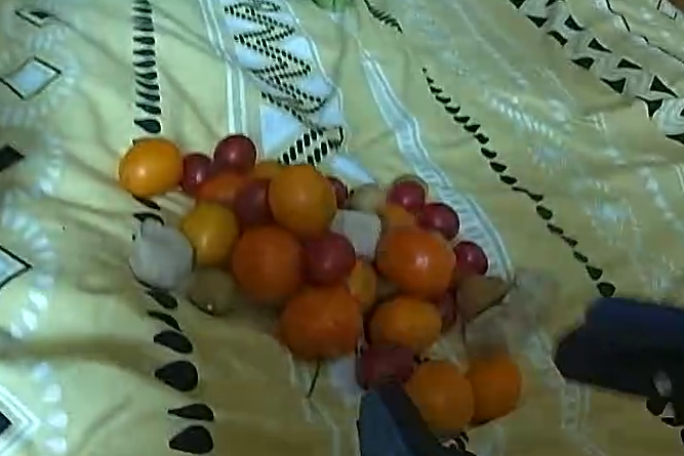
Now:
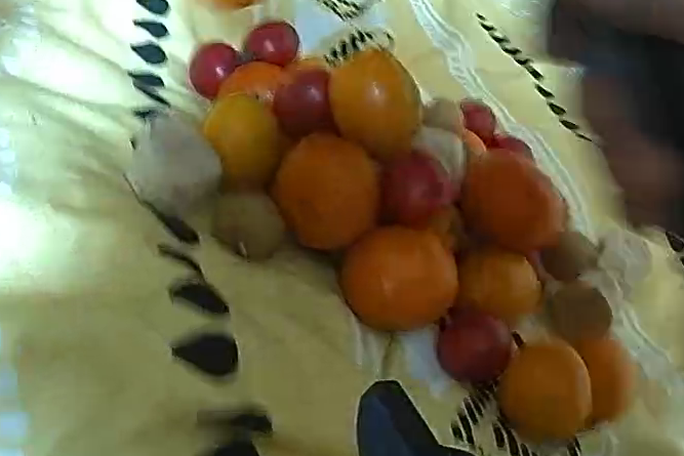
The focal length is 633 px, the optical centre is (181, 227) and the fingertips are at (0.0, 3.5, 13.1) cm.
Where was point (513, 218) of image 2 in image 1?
[423, 272]
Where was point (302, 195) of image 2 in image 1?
[249, 269]
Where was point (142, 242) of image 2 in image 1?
[136, 308]
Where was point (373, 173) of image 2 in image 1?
[297, 252]
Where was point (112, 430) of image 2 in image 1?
[117, 423]
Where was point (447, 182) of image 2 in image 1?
[359, 253]
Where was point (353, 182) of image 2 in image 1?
[283, 259]
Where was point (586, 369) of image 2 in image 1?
[469, 381]
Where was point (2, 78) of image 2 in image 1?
[40, 198]
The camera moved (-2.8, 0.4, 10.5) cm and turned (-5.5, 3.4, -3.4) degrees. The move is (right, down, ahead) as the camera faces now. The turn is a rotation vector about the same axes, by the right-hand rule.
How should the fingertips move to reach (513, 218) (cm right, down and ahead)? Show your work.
In image 1: (423, 272)
Lens distortion: too large to triangulate
Depth ≈ 22.7 cm
Right of the camera ≈ 13.2 cm
Down from the camera ≈ -0.4 cm
Offset = (right, down, depth) − fingertips = (13.2, -0.4, 22.7) − (0.0, 3.5, 13.1) = (13.2, -3.9, 9.6) cm
Between the fingers? no
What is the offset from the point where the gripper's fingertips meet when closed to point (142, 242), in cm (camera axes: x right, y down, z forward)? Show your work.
In image 1: (136, 308)
Lens distortion: small
Corrected for the turn = (136, 308) rotated by (5.5, -3.4, 3.4) degrees = (96, 243)
Parallax in x = 96 − 142 = -46 px
Pixels from centre = 96 − 181 = -85 px
Depth = (focal length × move right − pixels from centre × move ahead) ÷ parallax = (633 × (-2.8) − (-85) × 10.5) ÷ (-46) = (-1772.4 − (-892.5)) ÷ (-46) = -879.9 ÷ (-46) = 19.1 cm
Right of the camera = (x − centre x) × depth ÷ focal length = (142 − 181) × 19.1 ÷ 633 = -1.2 cm
Down from the camera = (y − centre y) × depth ÷ focal length = (242 − 227) × 19.1 ÷ 633 = 0.5 cm
Offset = (right, down, depth) − fingertips = (-1.2, 0.5, 19.1) − (0.0, 3.5, 13.1) = (-1.2, -3.0, 6.0) cm
Between the fingers? no
